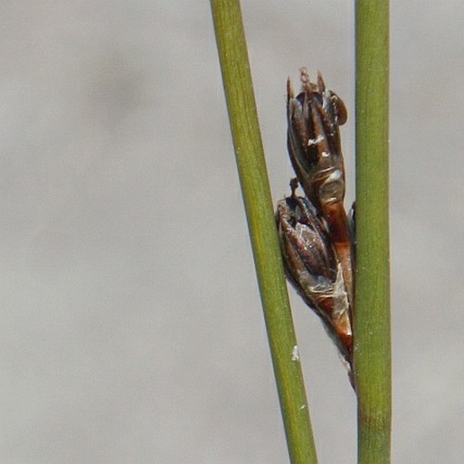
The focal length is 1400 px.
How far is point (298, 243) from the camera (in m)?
0.050
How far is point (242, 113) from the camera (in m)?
0.047
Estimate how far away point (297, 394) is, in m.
0.049
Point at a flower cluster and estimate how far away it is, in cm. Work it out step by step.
Position in the image: (319, 213)
Edges: (303, 69), (352, 381)
Size in pixels = √((352 − 303)² + (381 − 69)²) = 316 px
True size ≈ 1.1 cm
Depth = focal length × true size / size in pixels = 1400 × 1.1 / 316 = 4.9 cm
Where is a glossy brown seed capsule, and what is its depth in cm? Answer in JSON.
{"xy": [321, 162], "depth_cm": 5.0}
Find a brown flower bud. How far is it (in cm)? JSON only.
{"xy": [316, 268], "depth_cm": 5.1}
